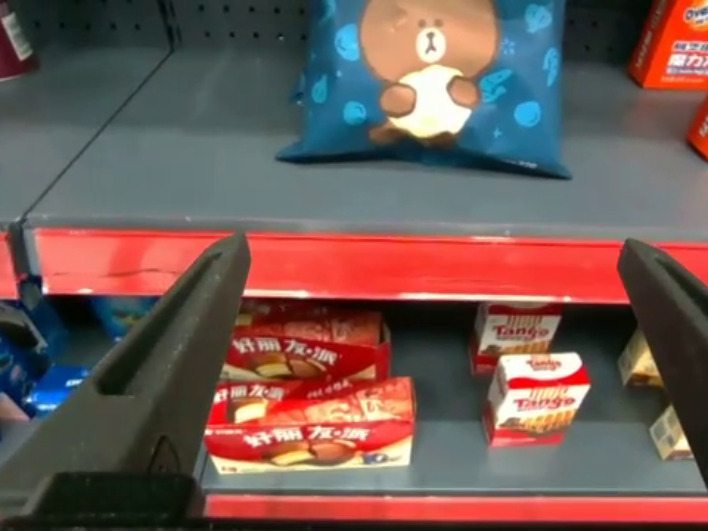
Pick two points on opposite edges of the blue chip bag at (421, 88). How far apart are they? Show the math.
Actual size: about 17.7 cm
Endpoints: (301, 88), (559, 88)
Size in pixels = 559 - 301 = 258 px
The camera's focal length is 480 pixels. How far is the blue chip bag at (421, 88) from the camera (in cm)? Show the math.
Depth = focal length * actual size / size in pixels = 480 * 17.7 / 258 = 32.9 cm
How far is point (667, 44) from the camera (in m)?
0.457
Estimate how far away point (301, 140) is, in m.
0.341
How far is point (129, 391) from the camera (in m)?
0.079
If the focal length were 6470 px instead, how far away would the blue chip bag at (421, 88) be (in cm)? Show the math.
Depth = focal length * actual size / size in pixels = 6470 * 17.7 / 258 = 443.9 cm
